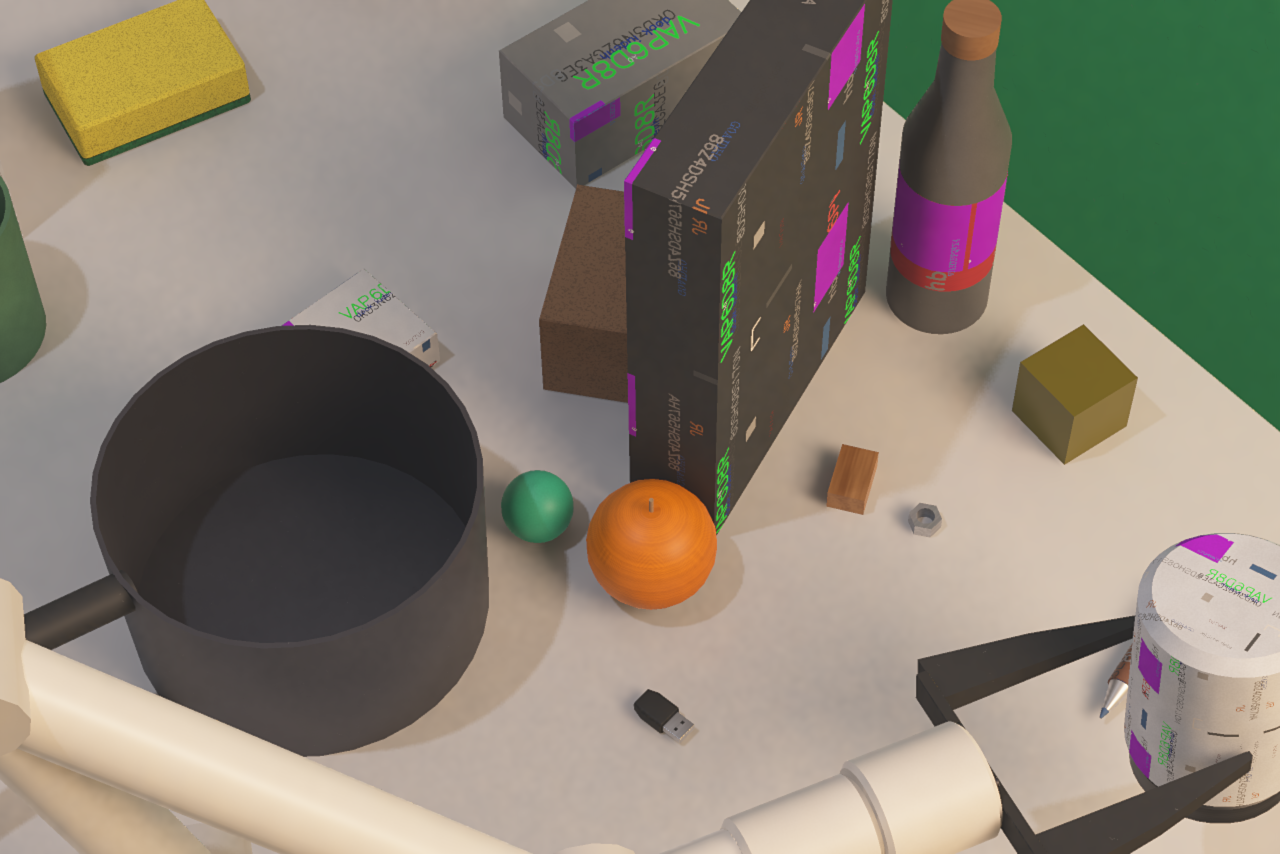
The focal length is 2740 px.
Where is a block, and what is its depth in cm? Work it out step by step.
Pixel: (1074, 394)
Edge pixels: (1034, 432), (1114, 354)
Size in the image = √((1114 − 1034)² + (432 − 354)²) = 112 px
True size ≈ 6.3 cm
Distance = focal length × true size / size in the image = 2740 × 6.3 / 112 = 154.1 cm
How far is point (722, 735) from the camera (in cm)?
144.0
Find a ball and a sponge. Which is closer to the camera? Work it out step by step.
Ball: at (537, 506), depth ≈ 148.2 cm
Sponge: at (142, 79), depth ≈ 166.9 cm
Depths: 148.2 < 166.9
Answer: ball
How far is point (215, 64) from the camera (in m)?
1.675
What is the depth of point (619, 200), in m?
1.568
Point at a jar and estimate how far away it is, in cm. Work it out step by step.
Pixel: (1208, 670)
Edge pixels: (1202, 535), (1202, 821)
Size in the image = 821 − 535 = 286 px
True size ≈ 13.8 cm
Distance = focal length × true size / size in the image = 2740 × 13.8 / 286 = 132.2 cm
